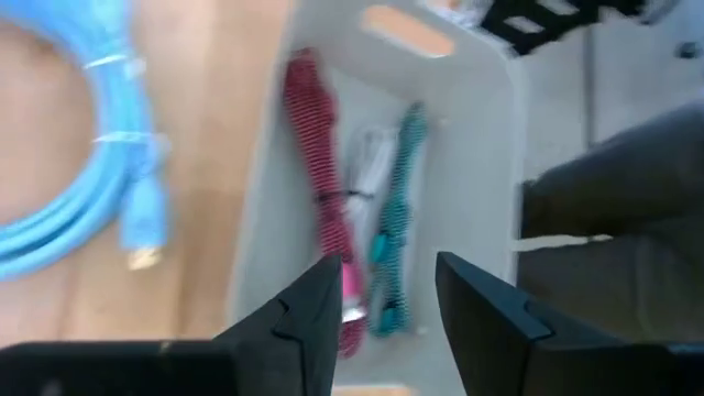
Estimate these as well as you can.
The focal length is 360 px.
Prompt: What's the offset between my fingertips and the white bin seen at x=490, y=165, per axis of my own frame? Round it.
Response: 7 cm to the right / 0 cm up / 11 cm forward

